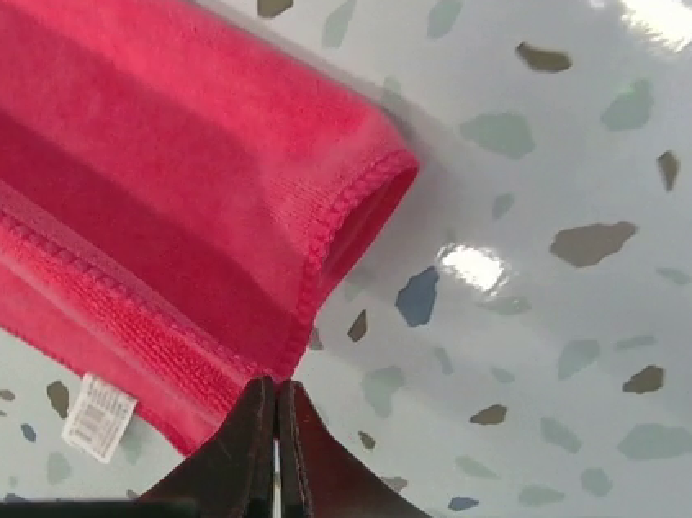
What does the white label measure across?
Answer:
Close to 25 mm.
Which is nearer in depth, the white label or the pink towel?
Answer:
The pink towel is the nearer one.
